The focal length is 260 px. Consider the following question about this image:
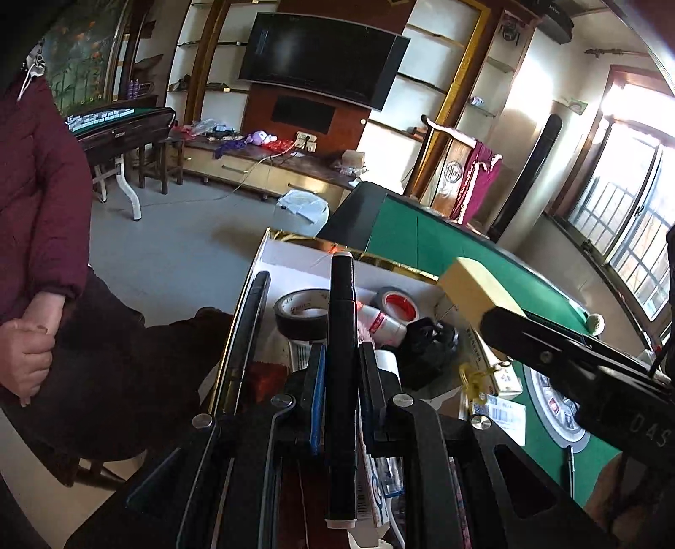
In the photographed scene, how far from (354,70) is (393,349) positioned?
76.73 inches

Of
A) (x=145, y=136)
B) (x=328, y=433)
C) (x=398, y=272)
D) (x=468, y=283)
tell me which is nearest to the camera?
(x=328, y=433)

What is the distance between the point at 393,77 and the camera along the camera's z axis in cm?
133.3

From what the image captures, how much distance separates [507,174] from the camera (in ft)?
5.098

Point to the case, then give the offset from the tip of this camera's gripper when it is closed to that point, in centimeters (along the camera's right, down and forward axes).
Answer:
(477,292), offset (6.5, -3.3, -2.3)

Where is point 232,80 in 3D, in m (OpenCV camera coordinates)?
(-0.894, -1.744, 1.526)

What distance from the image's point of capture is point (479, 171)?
936mm

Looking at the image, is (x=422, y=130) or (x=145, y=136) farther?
(x=422, y=130)

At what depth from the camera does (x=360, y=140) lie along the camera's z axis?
179.0 cm

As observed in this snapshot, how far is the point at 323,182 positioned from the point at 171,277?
112.6 cm

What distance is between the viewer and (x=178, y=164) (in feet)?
5.074

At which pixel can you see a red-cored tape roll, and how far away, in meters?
(397,302), 0.268 meters

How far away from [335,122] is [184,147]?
3.981 ft

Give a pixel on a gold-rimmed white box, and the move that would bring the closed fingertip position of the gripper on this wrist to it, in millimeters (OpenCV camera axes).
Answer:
[295,260], offset (-40, -60, 111)

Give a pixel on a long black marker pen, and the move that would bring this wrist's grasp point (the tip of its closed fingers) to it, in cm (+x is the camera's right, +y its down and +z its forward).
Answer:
(342, 338), offset (0.2, -1.1, -1.2)

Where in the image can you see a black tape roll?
(302,313)

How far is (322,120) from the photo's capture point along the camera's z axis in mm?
1709

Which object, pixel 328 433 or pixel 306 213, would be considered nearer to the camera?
pixel 328 433

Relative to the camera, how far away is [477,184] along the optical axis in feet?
3.199

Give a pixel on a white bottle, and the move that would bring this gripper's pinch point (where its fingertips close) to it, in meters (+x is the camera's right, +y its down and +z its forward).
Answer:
(382, 323), offset (0.038, -0.004, 0.087)

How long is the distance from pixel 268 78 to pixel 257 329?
2.135 m

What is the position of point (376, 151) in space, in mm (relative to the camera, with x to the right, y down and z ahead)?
(302, -1069, 1819)

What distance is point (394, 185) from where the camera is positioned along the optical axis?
188.5 cm
